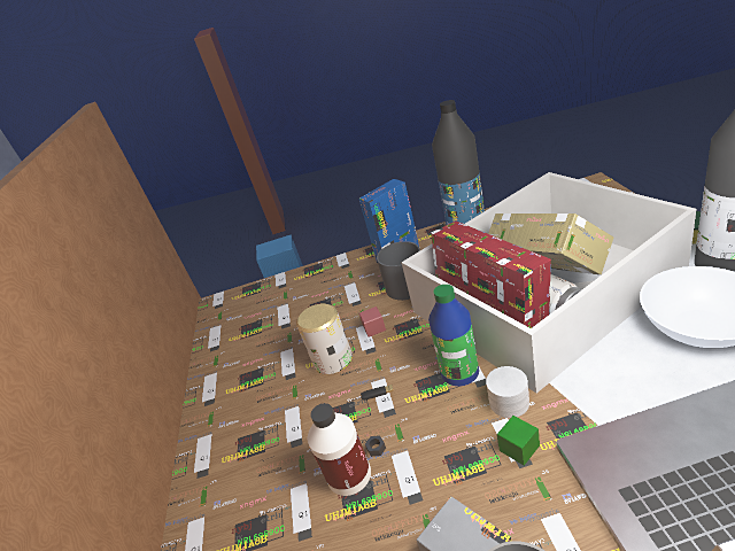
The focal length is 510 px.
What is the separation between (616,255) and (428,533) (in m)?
0.65

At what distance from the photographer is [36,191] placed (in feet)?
2.26

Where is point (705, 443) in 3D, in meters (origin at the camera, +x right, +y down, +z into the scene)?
(0.421, 0.210, 0.640)

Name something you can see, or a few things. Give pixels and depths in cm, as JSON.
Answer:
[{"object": "bottle", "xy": [453, 338], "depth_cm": 76.7}, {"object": "box", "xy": [388, 215], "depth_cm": 110.4}, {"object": "bowl", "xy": [693, 305], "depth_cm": 83.6}, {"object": "cube", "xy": [372, 321], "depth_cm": 95.9}]

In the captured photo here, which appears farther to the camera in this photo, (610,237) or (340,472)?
(610,237)

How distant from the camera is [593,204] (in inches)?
39.97

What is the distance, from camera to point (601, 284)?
0.77 metres

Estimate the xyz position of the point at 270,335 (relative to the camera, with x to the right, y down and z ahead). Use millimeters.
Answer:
(-199, 124, 1055)

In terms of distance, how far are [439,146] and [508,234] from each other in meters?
0.25

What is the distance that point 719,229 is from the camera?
83.5 cm

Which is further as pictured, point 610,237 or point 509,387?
point 610,237

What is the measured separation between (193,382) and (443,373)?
0.49 meters

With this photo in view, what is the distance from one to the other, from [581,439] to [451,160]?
1.902 ft

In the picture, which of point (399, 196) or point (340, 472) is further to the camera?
point (399, 196)

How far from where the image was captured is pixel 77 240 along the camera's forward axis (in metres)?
0.76

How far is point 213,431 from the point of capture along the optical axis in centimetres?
87.7

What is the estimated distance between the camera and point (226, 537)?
70.7 centimetres

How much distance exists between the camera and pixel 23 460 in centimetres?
51.6
